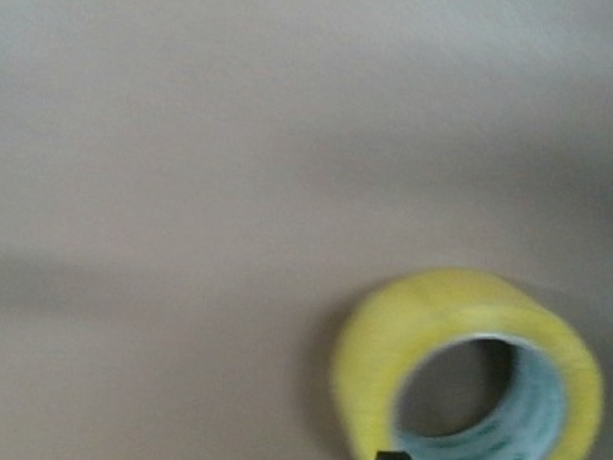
[INFO] est. distance point [114, 11] to point [276, 126] (centimetres): 8.8
[INFO] point [42, 221] z distance from camera (centimetres): 30.1
[INFO] point [276, 126] distance from lens (centimetres): 30.7
[INFO] farther item, point [546, 266] vs point [114, 11]: point [546, 266]
[INFO] point [54, 202] distance from viewpoint (centimetres): 30.0
[INFO] lens-to-point [135, 247] distance (centimetres): 31.1
